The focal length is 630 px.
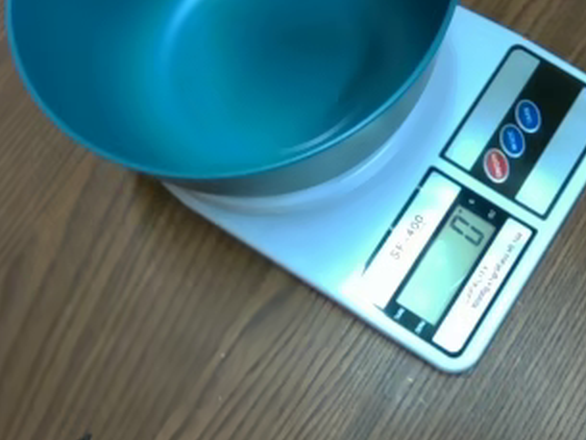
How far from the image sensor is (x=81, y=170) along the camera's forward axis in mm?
349

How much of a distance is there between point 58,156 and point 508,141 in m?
0.232

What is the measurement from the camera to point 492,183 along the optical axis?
272mm

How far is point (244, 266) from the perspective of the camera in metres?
0.308

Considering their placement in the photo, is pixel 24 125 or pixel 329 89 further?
pixel 24 125

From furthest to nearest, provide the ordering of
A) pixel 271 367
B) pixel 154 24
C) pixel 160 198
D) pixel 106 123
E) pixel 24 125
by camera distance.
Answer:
1. pixel 24 125
2. pixel 160 198
3. pixel 154 24
4. pixel 271 367
5. pixel 106 123

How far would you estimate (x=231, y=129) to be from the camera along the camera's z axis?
29.2cm

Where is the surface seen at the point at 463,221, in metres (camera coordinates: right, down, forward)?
(0.076, 0.001, 0.269)

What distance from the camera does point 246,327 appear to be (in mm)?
298

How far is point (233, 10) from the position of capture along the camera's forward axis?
0.309m

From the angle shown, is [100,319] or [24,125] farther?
[24,125]

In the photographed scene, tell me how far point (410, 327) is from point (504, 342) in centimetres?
4.5

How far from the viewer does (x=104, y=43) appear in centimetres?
29.1

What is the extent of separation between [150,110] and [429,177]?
12.7 centimetres

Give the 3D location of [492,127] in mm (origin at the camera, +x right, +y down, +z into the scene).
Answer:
(91, -42, 278)

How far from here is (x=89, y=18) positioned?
28.6cm

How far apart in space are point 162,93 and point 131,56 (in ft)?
0.067

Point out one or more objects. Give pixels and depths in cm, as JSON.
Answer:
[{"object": "display", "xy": [462, 252], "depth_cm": 26.6}]
